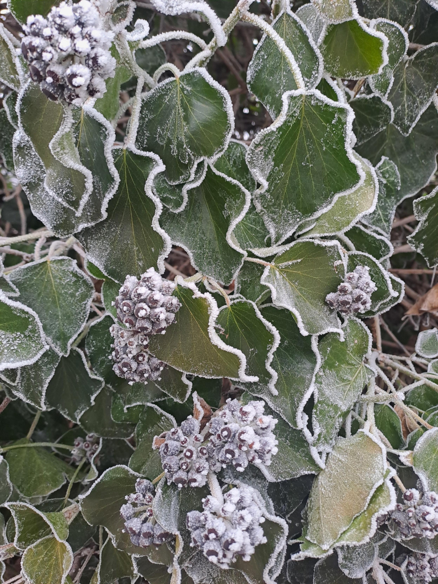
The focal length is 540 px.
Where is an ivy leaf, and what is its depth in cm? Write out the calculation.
Location: (297, 162)
Opposite edges: (273, 243), (324, 97)
Apparent size = √((324 - 273)² + (243 - 97)²) = 155 px
Physical size ≈ 8.0 cm
Distance from the camera = focal length × physical size / apparent size = 540 × 8.0 / 155 = 27.9 cm
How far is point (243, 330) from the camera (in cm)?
30.0
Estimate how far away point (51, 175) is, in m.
0.272
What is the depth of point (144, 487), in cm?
31.2
